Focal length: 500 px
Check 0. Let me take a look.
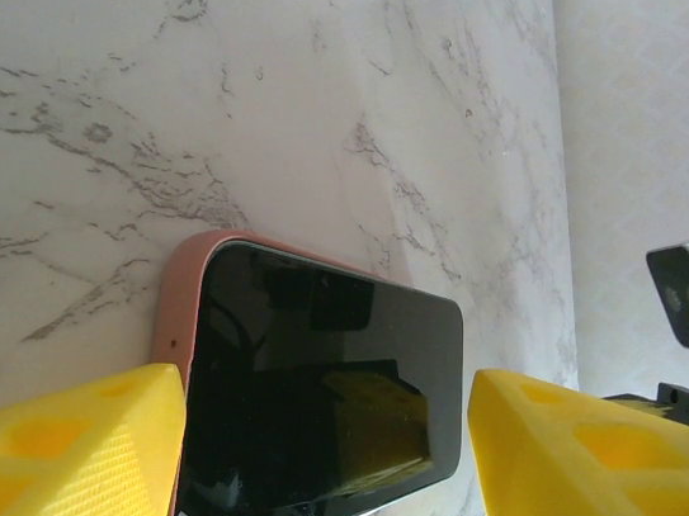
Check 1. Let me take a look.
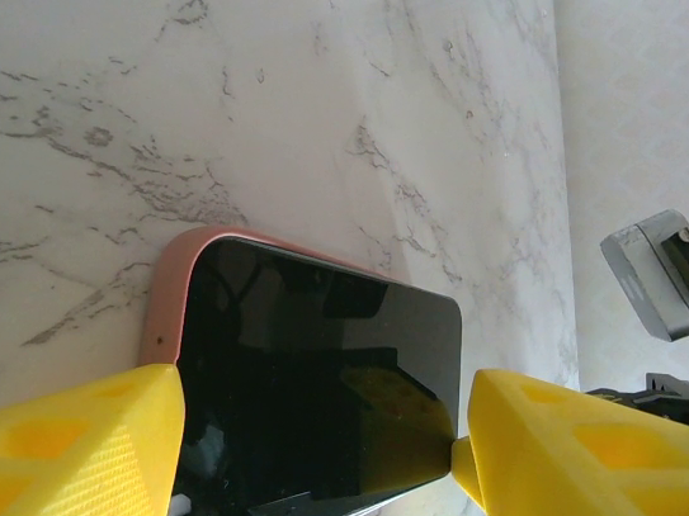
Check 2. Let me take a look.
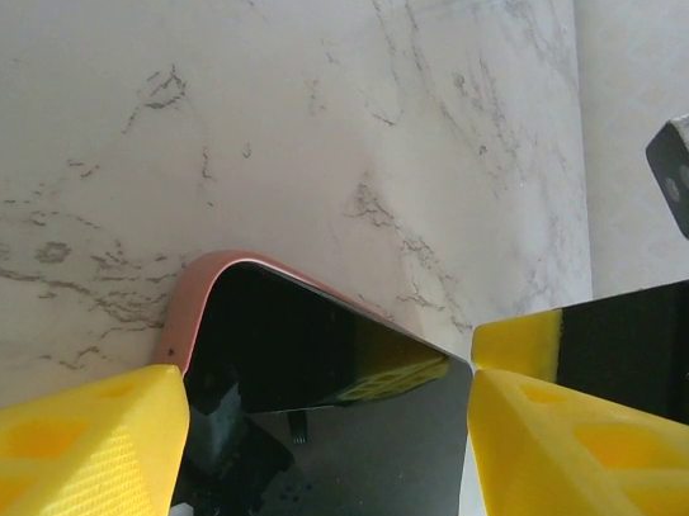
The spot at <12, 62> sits 8.2 cm from the camera.
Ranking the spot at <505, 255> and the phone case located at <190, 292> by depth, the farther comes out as the spot at <505, 255>.
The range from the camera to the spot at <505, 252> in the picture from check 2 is 32.6 cm.
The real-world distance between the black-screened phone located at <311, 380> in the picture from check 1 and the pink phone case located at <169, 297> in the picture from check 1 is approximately 4.8 cm.
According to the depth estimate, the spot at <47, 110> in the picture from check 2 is 8.6 cm from the camera.
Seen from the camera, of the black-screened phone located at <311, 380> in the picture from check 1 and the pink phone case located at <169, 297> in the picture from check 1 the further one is the black-screened phone.
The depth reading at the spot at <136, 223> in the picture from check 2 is 10.1 cm.
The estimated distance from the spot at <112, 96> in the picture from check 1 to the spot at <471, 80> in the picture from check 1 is 26.9 cm.
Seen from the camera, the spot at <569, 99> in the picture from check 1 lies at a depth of 70.5 cm.
